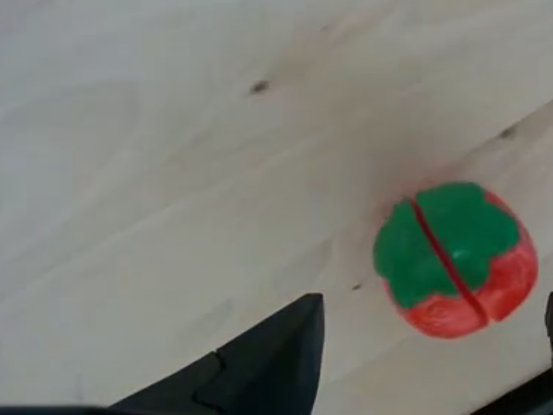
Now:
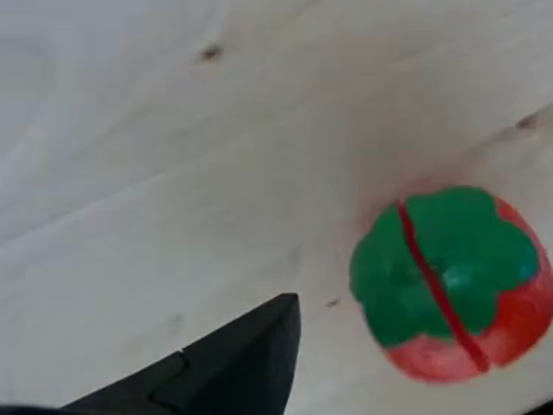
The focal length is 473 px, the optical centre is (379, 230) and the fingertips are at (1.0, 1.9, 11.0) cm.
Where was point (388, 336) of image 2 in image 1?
[407, 298]
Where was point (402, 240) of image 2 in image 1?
[415, 223]
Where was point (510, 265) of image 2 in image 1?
[498, 239]
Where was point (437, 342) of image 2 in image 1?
[446, 299]
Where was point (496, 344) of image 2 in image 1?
[493, 300]
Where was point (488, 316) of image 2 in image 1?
[485, 277]
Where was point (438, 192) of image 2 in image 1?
[439, 188]
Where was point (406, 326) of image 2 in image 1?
[422, 289]
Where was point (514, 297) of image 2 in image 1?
[504, 262]
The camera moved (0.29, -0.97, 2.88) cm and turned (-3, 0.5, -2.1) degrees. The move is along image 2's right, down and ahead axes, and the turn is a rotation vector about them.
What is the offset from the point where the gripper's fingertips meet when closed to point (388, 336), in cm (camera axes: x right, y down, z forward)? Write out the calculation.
Same point in image 1: (407, 298)
Lens distortion: small
Corrected for the turn = (407, 298) rotated by (3, -0.5, 2.1) degrees = (401, 274)
Shift in y = 274 - 336 = -62 px
Pixels from centre = 274 - 230 = 44 px
Depth = (focal length · move down - pixels from centre · move ahead) / shift = (473 · (-0.97) - 44 · 2.88) / (-62) = (-458.81 - 126.72) / (-62) = -585.53 / (-62) = 9.4 cm
Right of the camera = (x - centre x) · depth / focal length = (388 - 379) · 9.4 / 473 = 0.2 cm
Down from the camera = (y - centre y) · depth / focal length = (336 - 230) · 9.4 / 473 = 2.1 cm
From the fingertips = (right, down, depth) - fingertips = (0.2, 2.1, 9.4) - (1.0, 1.9, 11.0) = (-0.8, 0.2, -1.6) cm
Is that point where the fingertips would close? yes
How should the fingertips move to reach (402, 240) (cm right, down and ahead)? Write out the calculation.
Same point in image 1: (415, 223)
Lens distortion: small
Corrected for the turn = (415, 223) rotated by (3, -0.5, 2.1) degrees = (412, 199)
Shift in y = 199 - 240 = -41 px
Pixels from centre = 199 - 230 = -31 px
Depth = (focal length · move down - pixels from centre · move ahead) / shift = (473 · (-0.97) - (-31) · 2.88) / (-41) = (-458.81 - (-89.28)) / (-41) = -369.53 / (-41) = 9.0 cm
Right of the camera = (x - centre x) · depth / focal length = (402 - 379) · 9.0 / 473 = 0.4 cm
Down from the camera = (y - centre y) · depth / focal length = (240 - 230) · 9.0 / 473 = 0.2 cm
From the fingertips = (right, down, depth) - fingertips = (0.4, 0.2, 9.0) - (1.0, 1.9, 11.0) = (-0.6, -1.7, -2.0) cm
Is that point where the fingertips would close? no
